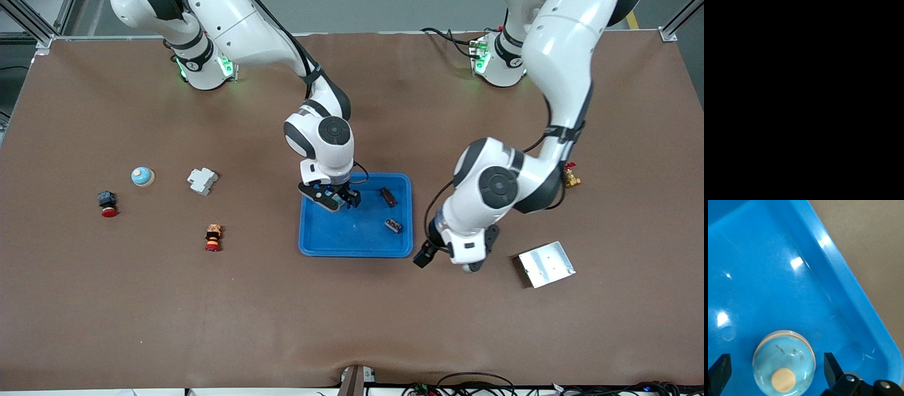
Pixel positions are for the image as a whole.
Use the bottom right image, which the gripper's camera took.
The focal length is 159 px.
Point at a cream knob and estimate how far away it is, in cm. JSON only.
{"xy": [783, 380], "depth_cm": 13.7}
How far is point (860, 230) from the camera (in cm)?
17.5
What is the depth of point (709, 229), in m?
0.17
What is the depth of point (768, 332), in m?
0.18
